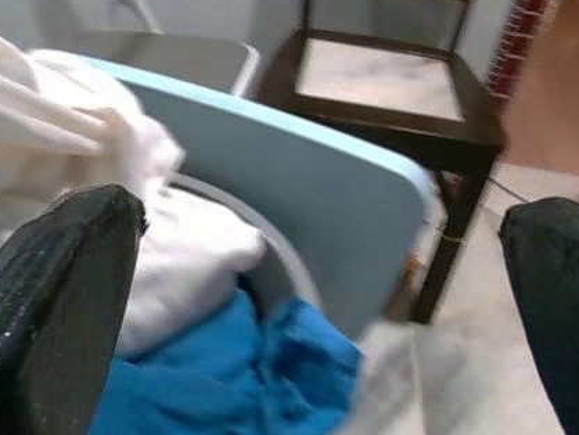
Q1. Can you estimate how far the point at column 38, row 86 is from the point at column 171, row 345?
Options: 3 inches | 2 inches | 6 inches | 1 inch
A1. 6 inches

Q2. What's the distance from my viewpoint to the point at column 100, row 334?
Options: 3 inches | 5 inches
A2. 3 inches

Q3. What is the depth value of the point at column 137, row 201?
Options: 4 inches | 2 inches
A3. 4 inches

